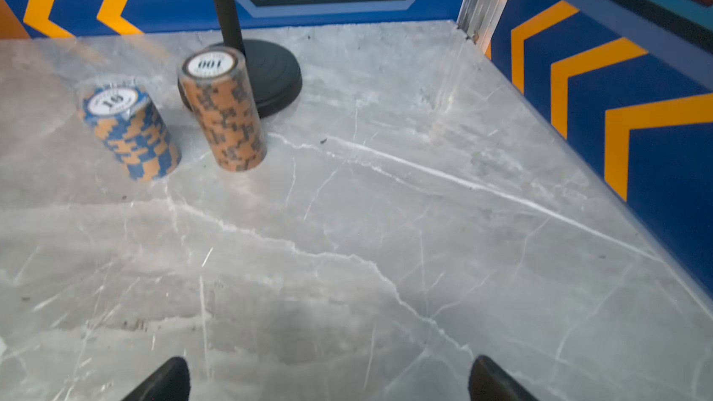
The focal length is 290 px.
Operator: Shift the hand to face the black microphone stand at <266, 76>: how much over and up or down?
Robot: Left by 0.052 m and up by 0.071 m.
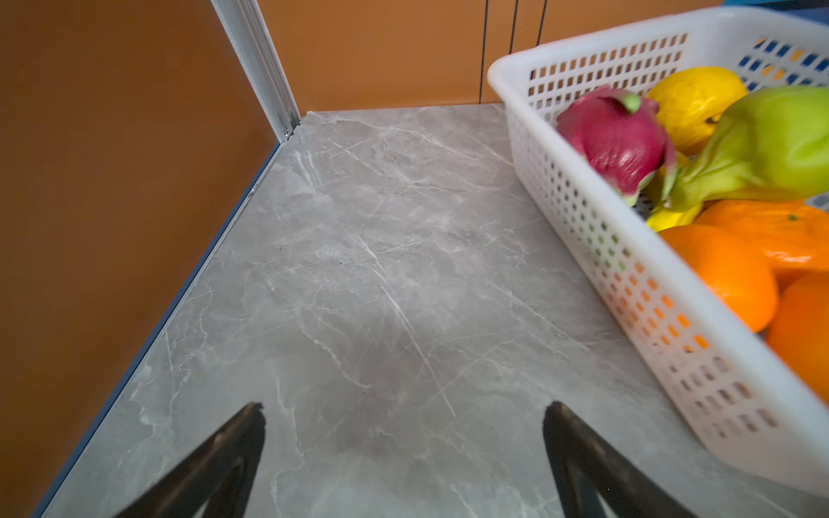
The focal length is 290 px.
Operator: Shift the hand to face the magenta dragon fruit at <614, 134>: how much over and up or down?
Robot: Right by 0.171 m and up by 0.064 m.
